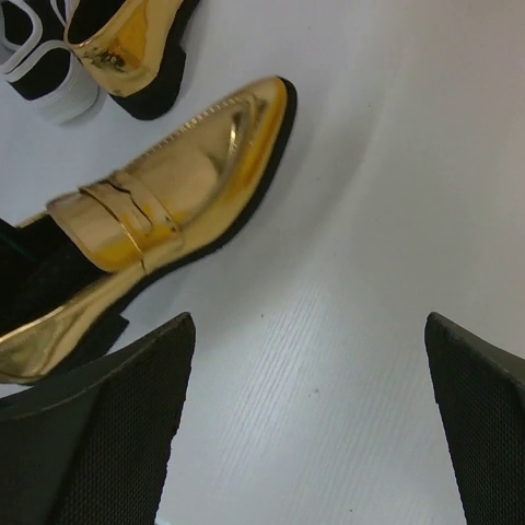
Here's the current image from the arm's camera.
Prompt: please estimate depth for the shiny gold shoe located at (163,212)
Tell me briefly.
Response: Around 27.9 cm.

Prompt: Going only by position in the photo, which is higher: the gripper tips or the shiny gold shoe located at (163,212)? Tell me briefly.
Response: The shiny gold shoe located at (163,212) is higher in the photo.

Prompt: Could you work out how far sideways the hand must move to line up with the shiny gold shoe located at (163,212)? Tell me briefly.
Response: Should be 9.5 cm left.

